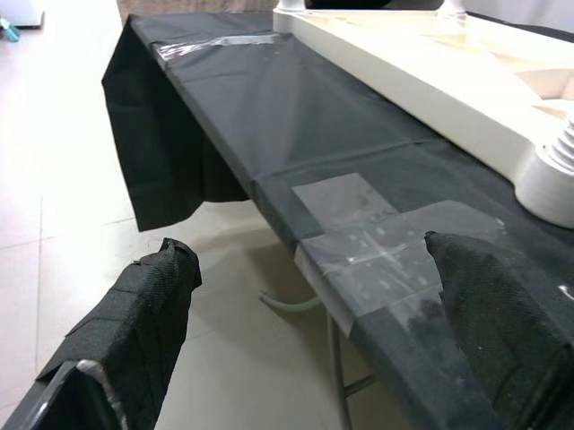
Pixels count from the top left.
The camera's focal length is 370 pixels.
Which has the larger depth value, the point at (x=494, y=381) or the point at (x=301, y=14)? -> the point at (x=301, y=14)
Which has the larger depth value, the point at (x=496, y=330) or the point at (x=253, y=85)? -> the point at (x=253, y=85)
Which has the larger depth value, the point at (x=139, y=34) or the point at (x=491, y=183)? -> the point at (x=139, y=34)
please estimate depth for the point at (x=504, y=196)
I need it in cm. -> 27.2cm
